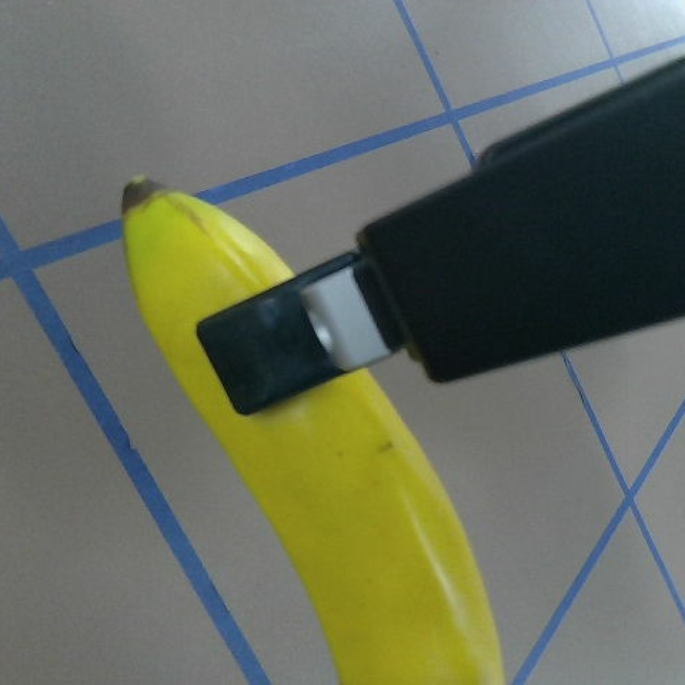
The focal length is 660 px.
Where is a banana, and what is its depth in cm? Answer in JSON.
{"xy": [351, 495], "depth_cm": 14.5}
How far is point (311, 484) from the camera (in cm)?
14.7
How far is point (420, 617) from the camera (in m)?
0.146
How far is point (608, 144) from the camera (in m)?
0.079
